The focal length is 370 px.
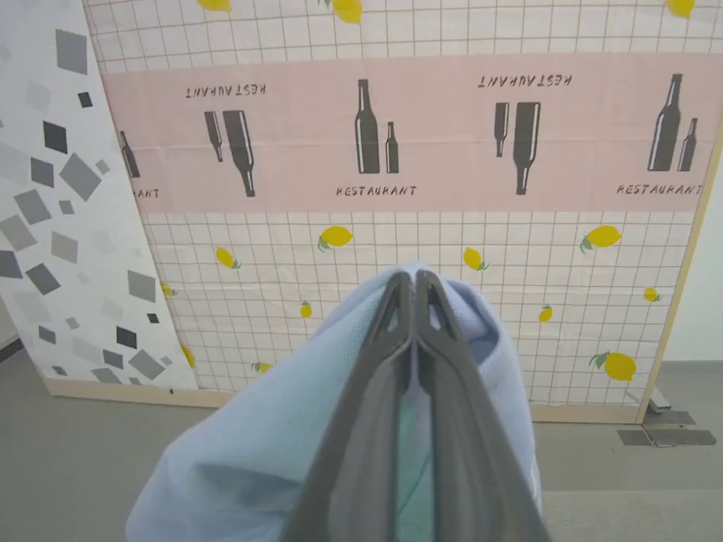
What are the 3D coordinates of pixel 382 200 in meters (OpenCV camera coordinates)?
(0.045, -0.152, 0.783)

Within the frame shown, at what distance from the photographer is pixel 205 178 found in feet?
2.719

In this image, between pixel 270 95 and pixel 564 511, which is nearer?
pixel 564 511

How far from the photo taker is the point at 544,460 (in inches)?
34.79

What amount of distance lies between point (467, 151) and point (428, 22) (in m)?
0.239

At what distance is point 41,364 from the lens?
3.906ft

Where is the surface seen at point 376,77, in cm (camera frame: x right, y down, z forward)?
(2.6, -36.6, 68.0)

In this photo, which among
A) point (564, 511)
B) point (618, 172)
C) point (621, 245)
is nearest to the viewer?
point (564, 511)

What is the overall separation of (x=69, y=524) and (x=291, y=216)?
0.877 meters

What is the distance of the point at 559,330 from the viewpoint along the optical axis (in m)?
0.844

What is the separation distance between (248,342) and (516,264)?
2.324 feet

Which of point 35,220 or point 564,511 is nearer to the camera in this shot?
point 564,511

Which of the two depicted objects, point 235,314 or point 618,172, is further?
point 235,314

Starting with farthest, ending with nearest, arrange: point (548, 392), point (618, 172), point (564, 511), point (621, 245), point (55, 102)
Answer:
point (548, 392)
point (55, 102)
point (621, 245)
point (618, 172)
point (564, 511)

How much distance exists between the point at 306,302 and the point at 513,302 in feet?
1.635

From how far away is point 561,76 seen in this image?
62.3 cm

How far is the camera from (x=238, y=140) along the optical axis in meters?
0.780

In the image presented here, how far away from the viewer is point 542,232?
2.466ft

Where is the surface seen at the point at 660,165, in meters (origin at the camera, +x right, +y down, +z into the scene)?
(0.587, -0.207, 0.653)

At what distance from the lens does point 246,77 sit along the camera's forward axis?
0.721 metres

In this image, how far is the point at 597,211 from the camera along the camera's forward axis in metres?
0.713

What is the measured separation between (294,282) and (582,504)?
69.9 cm

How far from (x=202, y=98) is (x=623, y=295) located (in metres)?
0.997
